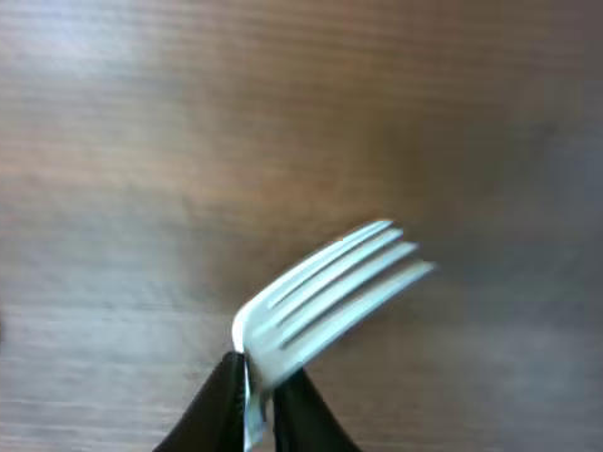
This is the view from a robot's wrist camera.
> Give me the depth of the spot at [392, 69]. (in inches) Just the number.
3.3
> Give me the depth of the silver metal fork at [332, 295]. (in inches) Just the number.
3.9
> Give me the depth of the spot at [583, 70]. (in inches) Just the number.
3.4
